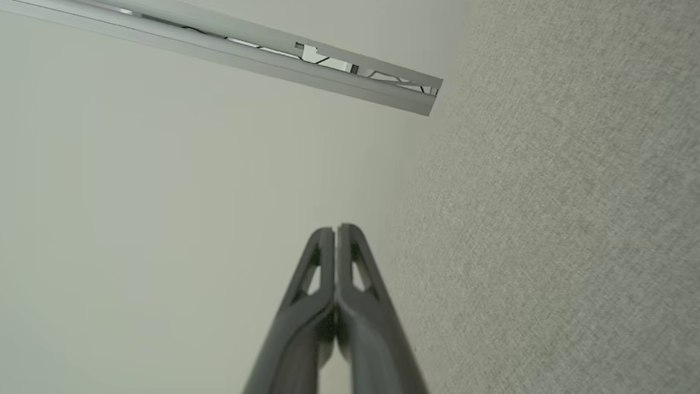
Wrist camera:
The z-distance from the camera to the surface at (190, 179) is 758 mm.
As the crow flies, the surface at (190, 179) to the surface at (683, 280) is 740 mm.
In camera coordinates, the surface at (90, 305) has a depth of 861 mm.
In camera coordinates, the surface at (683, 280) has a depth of 141 mm.
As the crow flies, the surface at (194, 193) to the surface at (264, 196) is 130 mm.
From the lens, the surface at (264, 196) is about 785 mm away.
